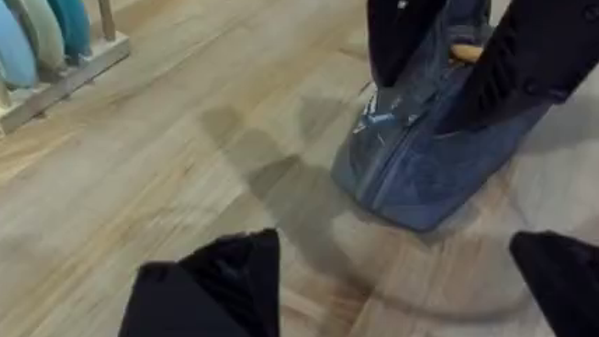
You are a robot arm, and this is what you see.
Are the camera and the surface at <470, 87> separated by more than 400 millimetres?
No
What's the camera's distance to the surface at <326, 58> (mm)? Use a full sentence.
Measured from the camera, the surface at <326, 58> is 462 millimetres away.
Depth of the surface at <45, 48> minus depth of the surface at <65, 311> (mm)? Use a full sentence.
The camera's distance to the surface at <45, 48> is greater than its distance to the surface at <65, 311> by 73 millimetres.
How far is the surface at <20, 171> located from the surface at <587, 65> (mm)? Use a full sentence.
The estimated distance from the surface at <587, 65> to the surface at <20, 171> is 320 millimetres.
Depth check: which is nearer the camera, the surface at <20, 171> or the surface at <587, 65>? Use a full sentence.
Of the surface at <20, 171> and the surface at <587, 65>, the shallower in depth is the surface at <587, 65>.
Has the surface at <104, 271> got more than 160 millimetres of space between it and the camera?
Yes
